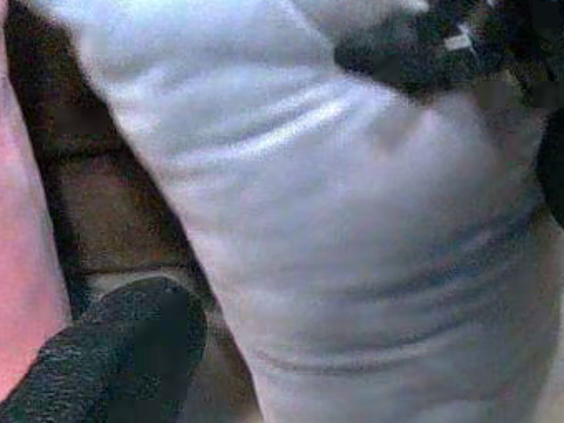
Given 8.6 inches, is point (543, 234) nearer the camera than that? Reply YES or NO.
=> NO
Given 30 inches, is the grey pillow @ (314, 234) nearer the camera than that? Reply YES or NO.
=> YES
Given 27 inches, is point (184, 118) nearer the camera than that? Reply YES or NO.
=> YES
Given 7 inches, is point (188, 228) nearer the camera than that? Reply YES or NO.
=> NO
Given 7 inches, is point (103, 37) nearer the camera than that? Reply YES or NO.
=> NO
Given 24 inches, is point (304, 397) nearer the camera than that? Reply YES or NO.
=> YES
